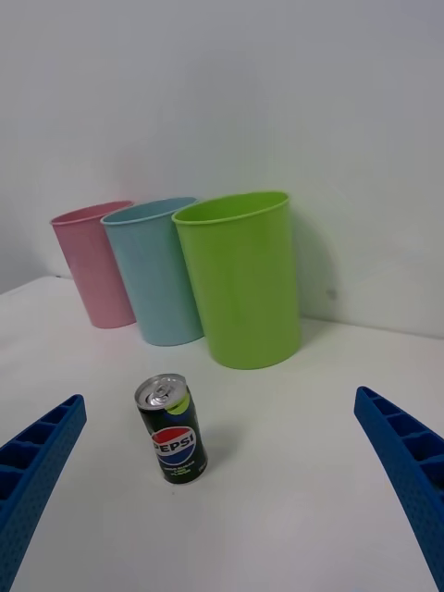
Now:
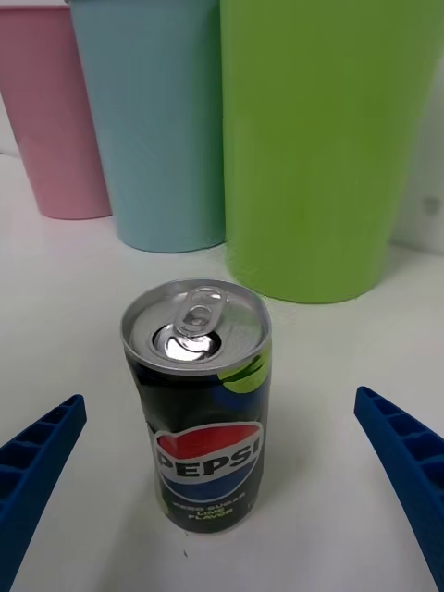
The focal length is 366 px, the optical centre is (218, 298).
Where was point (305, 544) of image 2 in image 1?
[224, 484]
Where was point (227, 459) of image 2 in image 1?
[178, 443]
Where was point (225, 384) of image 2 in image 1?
[168, 411]
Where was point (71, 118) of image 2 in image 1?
[107, 270]
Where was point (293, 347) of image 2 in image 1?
[237, 396]
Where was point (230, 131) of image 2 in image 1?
[191, 282]
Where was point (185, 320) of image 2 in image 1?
[157, 391]
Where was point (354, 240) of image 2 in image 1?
[267, 331]
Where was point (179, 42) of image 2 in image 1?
[160, 237]
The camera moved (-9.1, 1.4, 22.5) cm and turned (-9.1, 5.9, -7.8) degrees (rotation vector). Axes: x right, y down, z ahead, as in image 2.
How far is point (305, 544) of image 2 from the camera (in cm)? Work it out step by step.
In image 1: (224, 484)
Lens distortion: small
Without the rotation = (224, 484) rotated by (9.1, -5.9, 7.8) degrees = (167, 414)
Parallax in x = 167 - 305 = -138 px
Pixels from centre = 167 - 218 = -51 px
Depth = (focal length * move right - pixels from centre * move ahead) / parallax = (366 * (-9.1) - (-51) * 22.5) / (-138) = (-3330.6 - (-1147.5)) / (-138) = -2183.1 / (-138) = 15.8 cm
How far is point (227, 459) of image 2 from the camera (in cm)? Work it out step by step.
In image 1: (178, 443)
Lens distortion: small
Without the rotation = (178, 443) rotated by (9.1, -5.9, 7.8) degrees = (127, 372)
Parallax in x = 127 - 227 = -100 px
Pixels from centre = 127 - 218 = -91 px
Depth = (focal length * move right - pixels from centre * move ahead) / parallax = (366 * (-9.1) - (-91) * 22.5) / (-100) = (-3330.6 - (-2047.5)) / (-100) = -1283.1 / (-100) = 12.8 cm
